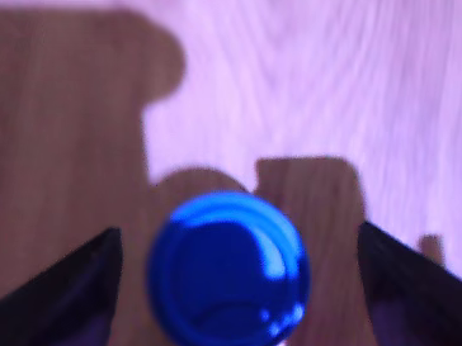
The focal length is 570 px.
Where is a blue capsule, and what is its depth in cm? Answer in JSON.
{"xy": [226, 278], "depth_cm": 12.6}
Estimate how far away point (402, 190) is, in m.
0.172
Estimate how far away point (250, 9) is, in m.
0.181
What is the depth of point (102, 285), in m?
0.112
